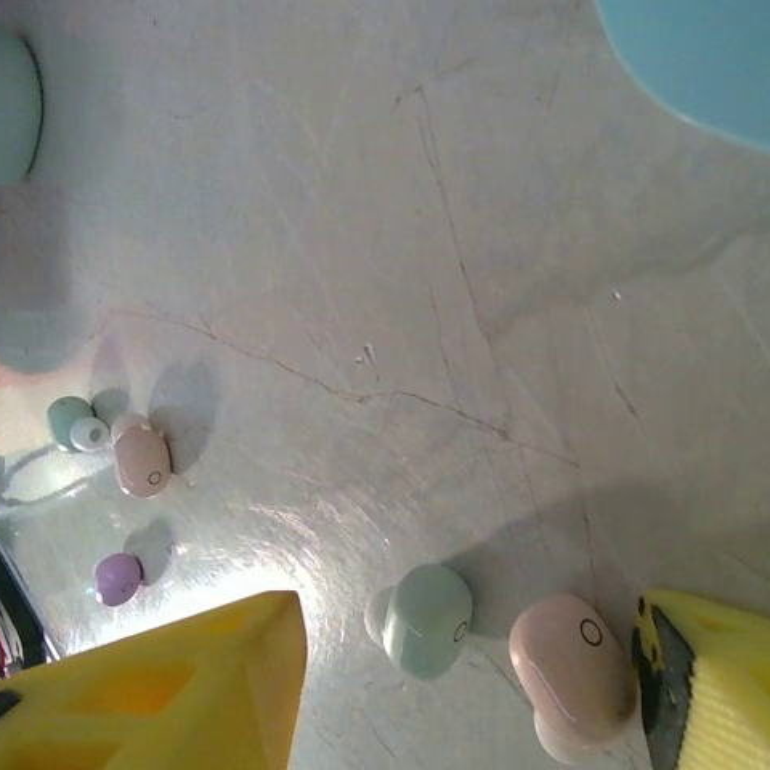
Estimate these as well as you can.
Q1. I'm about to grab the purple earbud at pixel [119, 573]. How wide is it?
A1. 1.6 centimeters

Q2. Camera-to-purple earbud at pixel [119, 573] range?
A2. 23.0 centimeters

